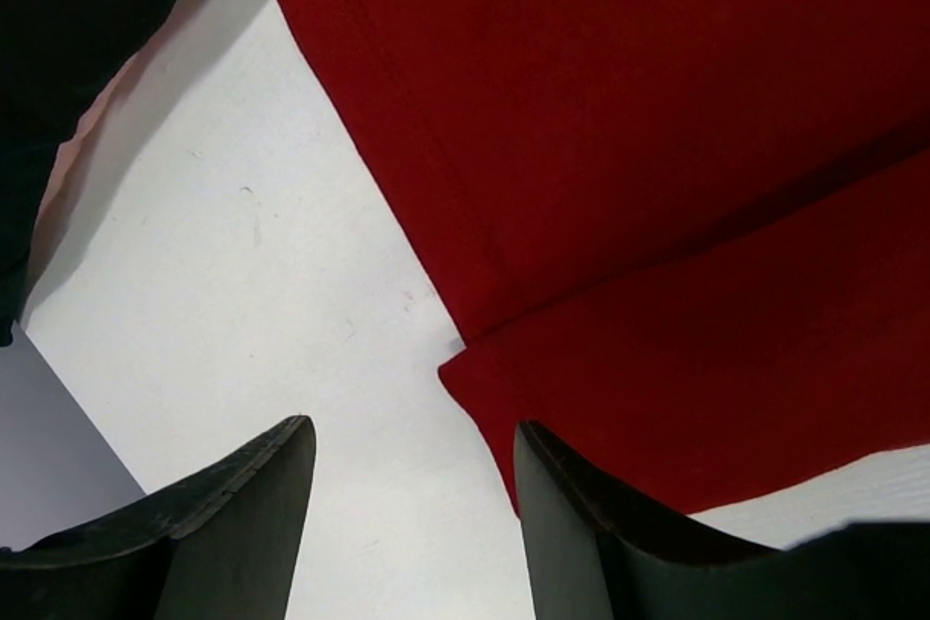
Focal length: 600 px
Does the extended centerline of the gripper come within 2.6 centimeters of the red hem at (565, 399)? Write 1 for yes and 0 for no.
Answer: 0
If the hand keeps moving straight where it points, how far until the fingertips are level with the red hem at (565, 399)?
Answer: approximately 36 millimeters
